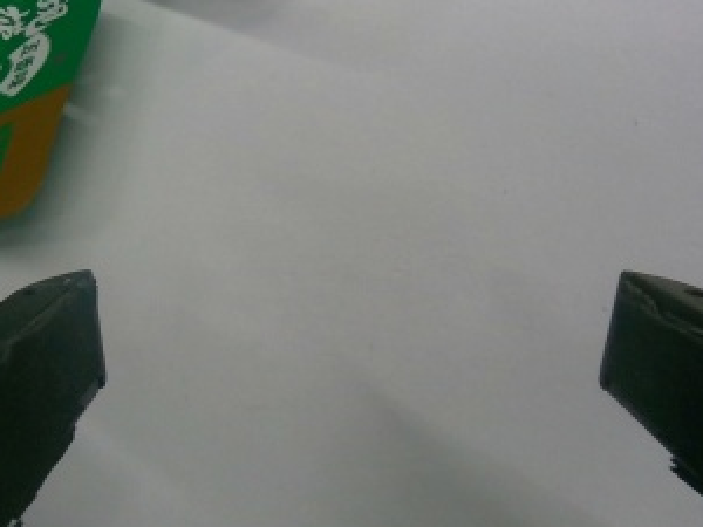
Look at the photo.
How far away from the viewer does the surface at <172, 286> sit? Answer in centimeters. Number only.
Answer:
16.6
Distance between the surface at <465, 200> and the surface at <563, 207> please
Answer in centimeters. Number only.
Answer:
3.6
Give me the depth of the surface at <563, 207>. Answer in centimeters. Number only.
Answer:
19.5
